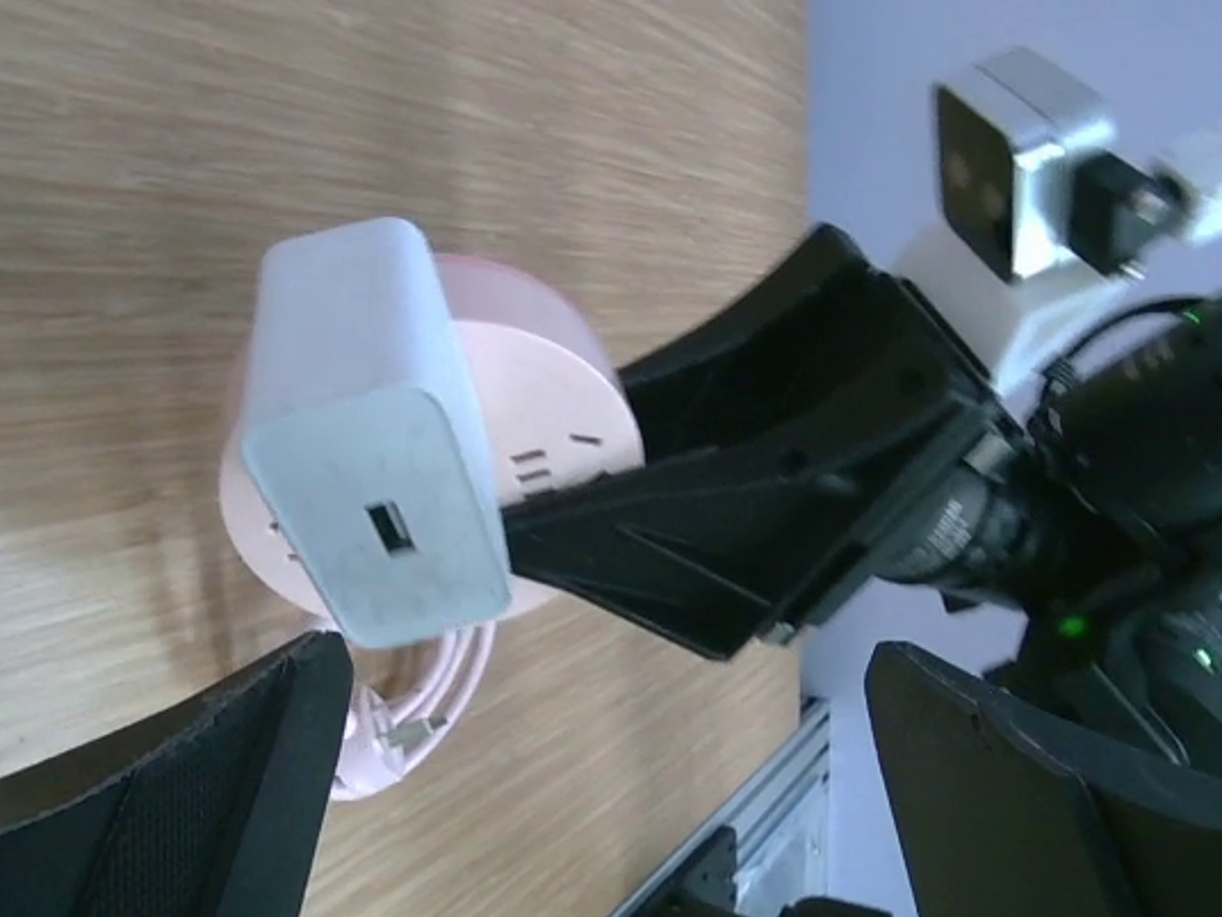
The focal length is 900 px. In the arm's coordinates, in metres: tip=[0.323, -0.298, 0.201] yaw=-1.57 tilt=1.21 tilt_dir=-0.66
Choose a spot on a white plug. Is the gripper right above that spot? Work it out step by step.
White plug: at (363, 439)
Spot straight below the gripper: (45, 600)
Gap right in the picture ≈ -0.033 m (measured parallel to the ground, though from here the point appears right of the landing spot)
Gap up in the picture ≈ 0.035 m
Picture right, in the arm's axes = (cos(yaw), sin(yaw)) = (cos(-1.57), sin(-1.57)) = (0.001, -1.000)
Picture up, in the arm's axes = (-sin(yaw), cos(yaw)) = (1.000, 0.001)
Move = gap right * picture right + gap up * picture up = -0.033 * (0.001, -1.000) + 0.035 * (1.000, 0.001) = (0.035, 0.033) m
New position = tip + move = (0.323, -0.298) + (0.035, 0.033) = (0.358, -0.265) m
Distance to move = sqrt(0.035^2 + 0.033^2) = 0.048 m
Lined up (within 0.02 m)? 0.048 >= 0.02, so no
